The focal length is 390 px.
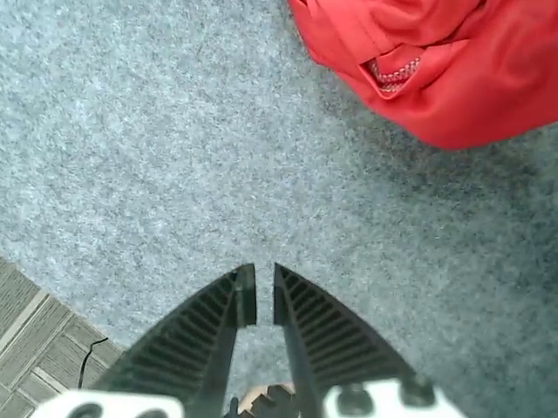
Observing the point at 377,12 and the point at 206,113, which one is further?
the point at 206,113

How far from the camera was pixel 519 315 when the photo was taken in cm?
23.1

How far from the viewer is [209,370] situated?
8.8 cm

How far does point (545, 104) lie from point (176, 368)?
170 millimetres

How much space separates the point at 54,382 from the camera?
1095 millimetres

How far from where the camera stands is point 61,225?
235 mm

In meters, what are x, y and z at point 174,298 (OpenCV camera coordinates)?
(-0.063, 0.054, 0.243)

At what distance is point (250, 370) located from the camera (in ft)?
0.82

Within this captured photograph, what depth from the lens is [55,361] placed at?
108.2 cm

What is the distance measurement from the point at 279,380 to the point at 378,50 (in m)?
0.20

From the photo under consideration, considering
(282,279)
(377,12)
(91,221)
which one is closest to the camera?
(282,279)

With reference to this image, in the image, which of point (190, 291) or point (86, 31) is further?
point (190, 291)

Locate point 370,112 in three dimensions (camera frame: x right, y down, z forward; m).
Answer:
(0.050, -0.052, 0.210)

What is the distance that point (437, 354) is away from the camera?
237 millimetres

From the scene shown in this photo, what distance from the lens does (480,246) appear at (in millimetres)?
222

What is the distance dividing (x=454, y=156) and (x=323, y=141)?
71mm

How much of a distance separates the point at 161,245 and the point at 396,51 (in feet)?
0.54
